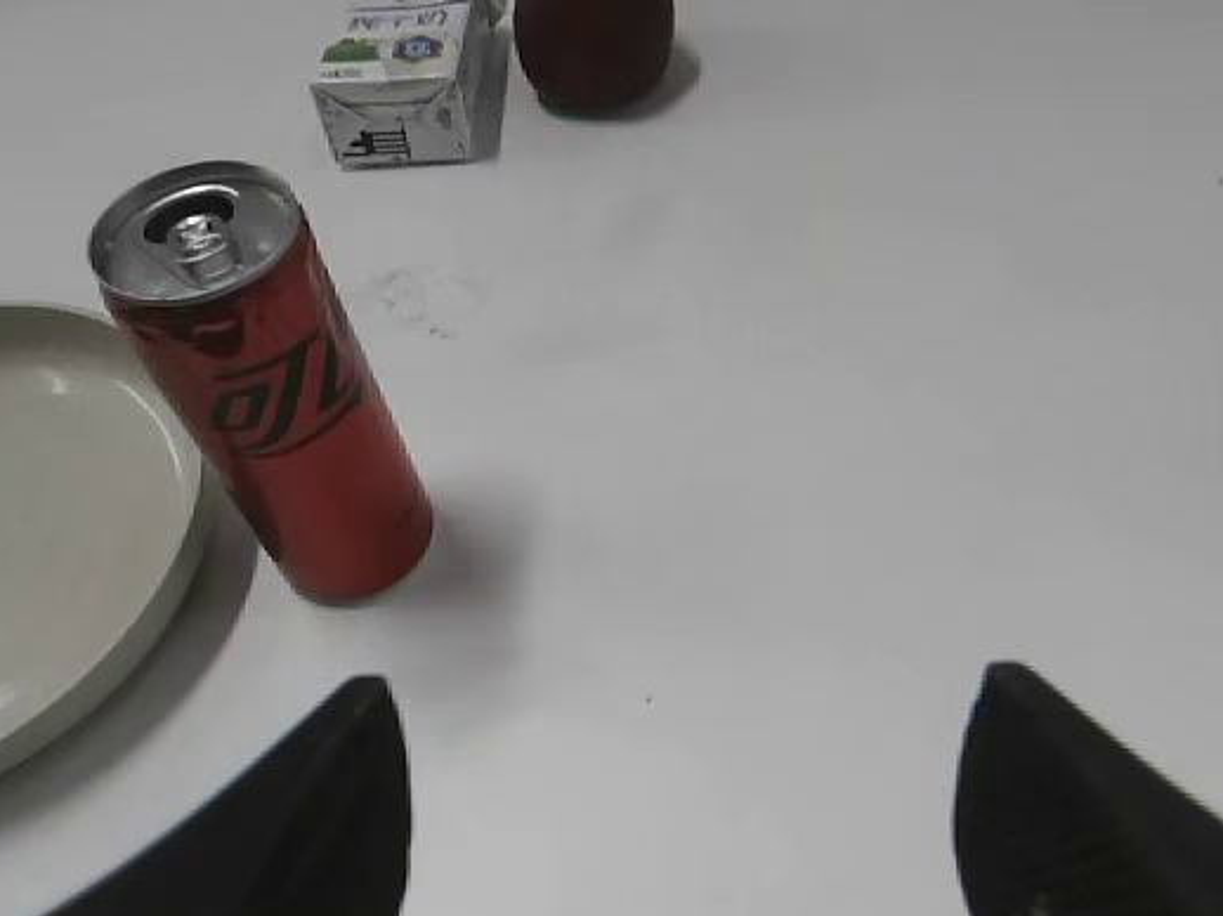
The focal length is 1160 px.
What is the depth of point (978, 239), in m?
0.473
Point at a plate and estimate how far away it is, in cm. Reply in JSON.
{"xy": [166, 487], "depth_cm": 41.4}
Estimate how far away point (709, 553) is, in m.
0.394
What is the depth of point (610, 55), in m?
0.510
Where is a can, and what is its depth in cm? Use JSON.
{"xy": [270, 390], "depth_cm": 31.2}
